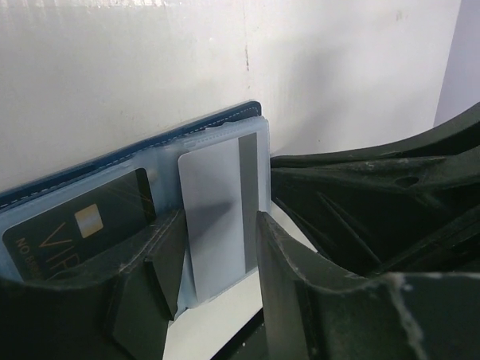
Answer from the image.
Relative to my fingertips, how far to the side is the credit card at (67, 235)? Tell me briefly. Looks like 0.053 m left.
